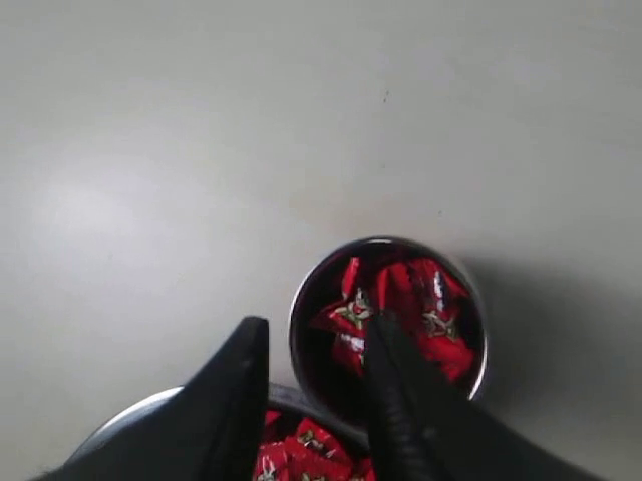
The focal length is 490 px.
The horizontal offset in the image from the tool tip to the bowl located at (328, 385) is 0.4 cm right.
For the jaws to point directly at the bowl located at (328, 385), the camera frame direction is down.
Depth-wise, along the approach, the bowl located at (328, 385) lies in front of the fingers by 4.1 cm.
